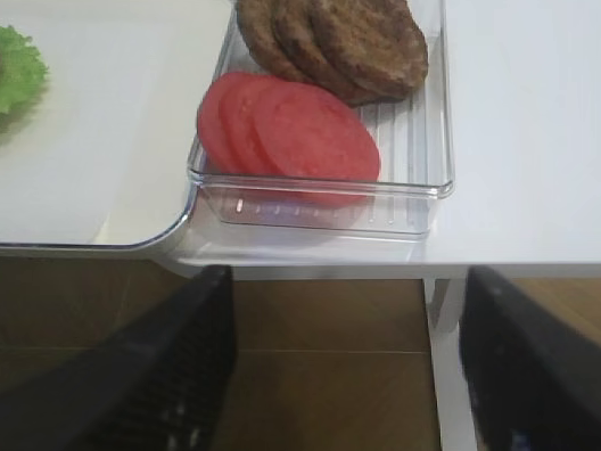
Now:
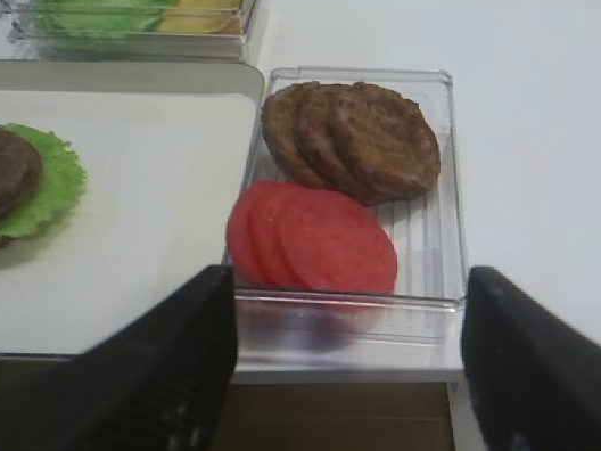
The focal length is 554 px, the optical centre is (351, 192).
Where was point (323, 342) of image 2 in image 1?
[301, 238]
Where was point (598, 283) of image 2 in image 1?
[587, 184]
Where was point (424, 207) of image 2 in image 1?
[409, 108]
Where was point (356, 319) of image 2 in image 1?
[336, 216]
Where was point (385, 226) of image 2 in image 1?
[368, 126]
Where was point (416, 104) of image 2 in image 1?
[404, 1]
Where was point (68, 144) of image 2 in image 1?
[29, 39]
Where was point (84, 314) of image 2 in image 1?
[48, 209]
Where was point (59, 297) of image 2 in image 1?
[21, 192]
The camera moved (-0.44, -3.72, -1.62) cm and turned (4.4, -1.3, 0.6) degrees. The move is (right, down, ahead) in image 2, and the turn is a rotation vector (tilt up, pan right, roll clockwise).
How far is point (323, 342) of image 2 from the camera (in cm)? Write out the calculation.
In image 1: (301, 238)
Lens distortion: small
With the camera's turn undone = (301, 238) rotated by (-4.4, 1.3, -0.6) degrees = (314, 282)
Disparity in y = 282 - 342 = -60 px
Pixels from centre = 282 - 192 = 90 px
Depth = (focal length * move down - pixels from centre * move ahead) / disparity = (554 * (-3.72) - 90 * (-1.62)) / (-60) = (-2060.88 - (-145.8)) / (-60) = -1915.08 / (-60) = 31.9 cm
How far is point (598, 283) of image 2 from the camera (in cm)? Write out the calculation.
In image 1: (587, 184)
Lens distortion: small
With the camera's turn undone = (587, 184) rotated by (-4.4, 1.3, -0.6) degrees = (603, 224)
Disparity in y = 224 - 283 = -59 px
Pixels from centre = 224 - 192 = 32 px
Depth = (focal length * move down - pixels from centre * move ahead) / disparity = (554 * (-3.72) - 32 * (-1.62)) / (-59) = (-2060.88 - (-51.84)) / (-59) = -2009.04 / (-59) = 34.1 cm
